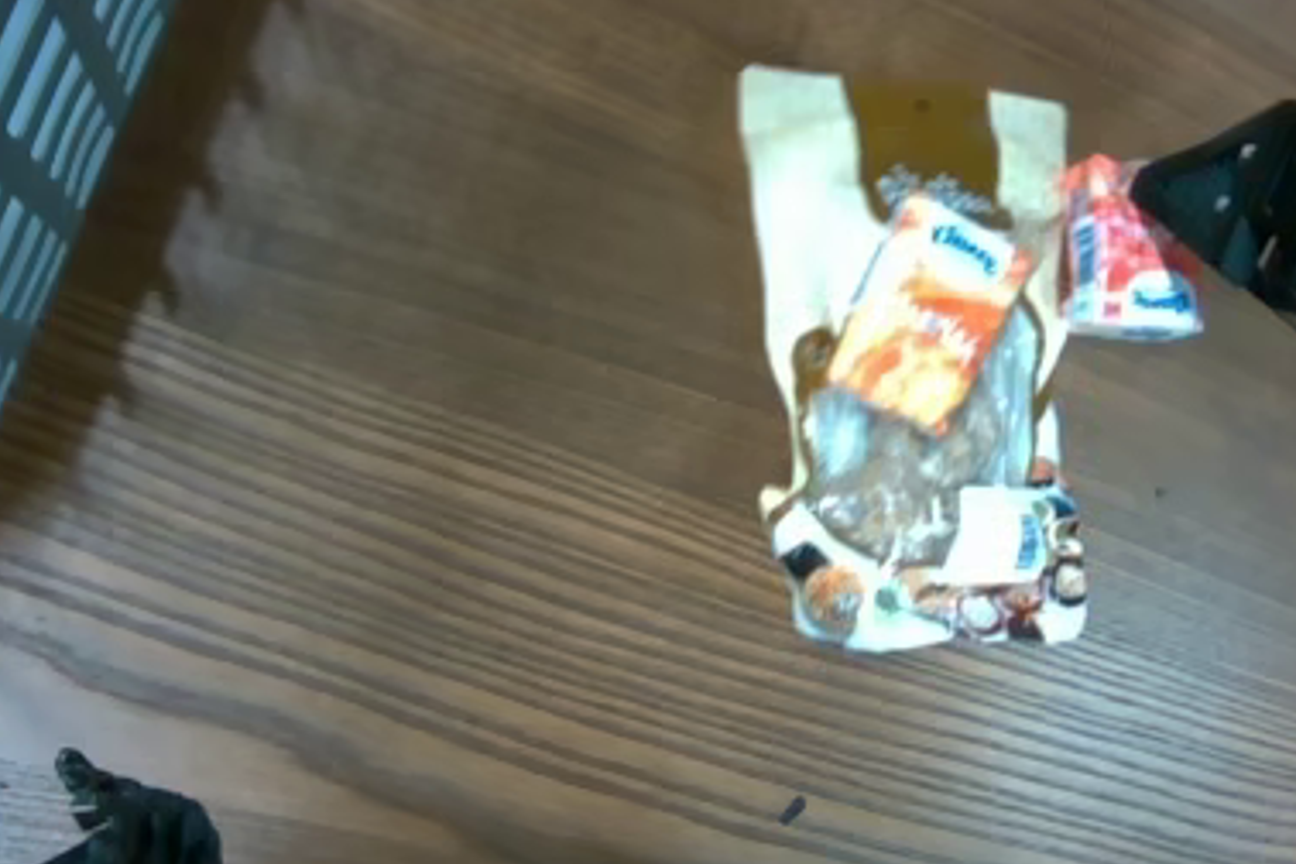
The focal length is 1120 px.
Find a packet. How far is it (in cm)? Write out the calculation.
Location: (920, 516)
Endpoints: (901, 84), (926, 642)
Apparent span = √((926 − 901)² + (642 − 84)²) = 559 px
Actual span ≈ 22.5 cm
Depth = focal length × actual span ÷ apparent span = 1120 × 22.5 ÷ 559 = 45.1 cm
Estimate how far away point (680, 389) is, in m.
0.426
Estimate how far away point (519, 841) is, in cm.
40.8
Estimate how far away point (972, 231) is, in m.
0.397
